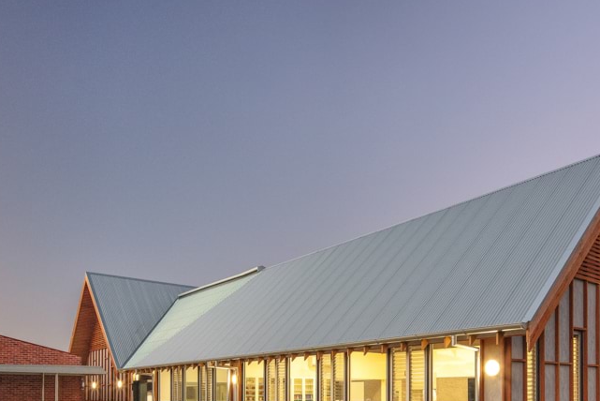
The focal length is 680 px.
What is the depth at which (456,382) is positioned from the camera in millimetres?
14547

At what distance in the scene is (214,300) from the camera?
3482 cm

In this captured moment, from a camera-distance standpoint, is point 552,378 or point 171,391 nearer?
point 552,378

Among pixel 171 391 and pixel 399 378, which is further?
pixel 171 391

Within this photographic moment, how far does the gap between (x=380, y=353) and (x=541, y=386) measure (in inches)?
164

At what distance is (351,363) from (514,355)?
5248 mm

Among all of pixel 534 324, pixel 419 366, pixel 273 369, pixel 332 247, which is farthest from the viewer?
pixel 332 247

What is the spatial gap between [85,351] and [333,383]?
26.1m

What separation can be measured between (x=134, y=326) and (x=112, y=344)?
2416 mm

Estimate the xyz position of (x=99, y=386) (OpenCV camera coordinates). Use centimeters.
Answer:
(-1078, 1014, 3762)

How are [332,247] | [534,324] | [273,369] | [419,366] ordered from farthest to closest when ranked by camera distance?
[332,247], [273,369], [419,366], [534,324]

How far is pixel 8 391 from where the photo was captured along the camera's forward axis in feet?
92.2

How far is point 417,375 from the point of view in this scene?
1556 cm

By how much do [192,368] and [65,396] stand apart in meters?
6.47

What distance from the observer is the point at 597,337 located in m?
15.8

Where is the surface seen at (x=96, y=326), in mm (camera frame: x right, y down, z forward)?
(-11345, 7170, 39335)

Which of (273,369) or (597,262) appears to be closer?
(597,262)

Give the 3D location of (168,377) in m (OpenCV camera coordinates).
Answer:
(-5.50, 7.46, 28.92)

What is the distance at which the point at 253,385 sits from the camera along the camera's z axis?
2244cm

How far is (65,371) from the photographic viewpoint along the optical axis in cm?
2907

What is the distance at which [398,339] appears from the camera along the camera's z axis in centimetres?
1538

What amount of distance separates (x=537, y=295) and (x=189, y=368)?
57.5ft

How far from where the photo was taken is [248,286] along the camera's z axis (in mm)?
30916
